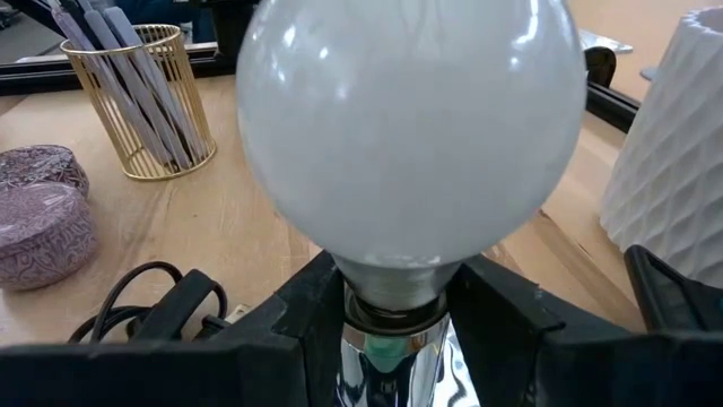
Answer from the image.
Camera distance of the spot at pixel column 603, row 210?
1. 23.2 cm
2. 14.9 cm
1. 23.2 cm
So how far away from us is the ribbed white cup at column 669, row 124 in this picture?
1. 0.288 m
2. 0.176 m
2. 0.176 m
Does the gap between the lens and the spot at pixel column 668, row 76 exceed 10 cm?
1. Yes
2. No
1. Yes
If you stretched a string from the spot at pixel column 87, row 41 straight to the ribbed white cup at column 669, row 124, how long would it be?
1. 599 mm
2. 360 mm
2. 360 mm
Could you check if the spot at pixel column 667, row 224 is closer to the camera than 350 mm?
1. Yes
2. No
1. Yes
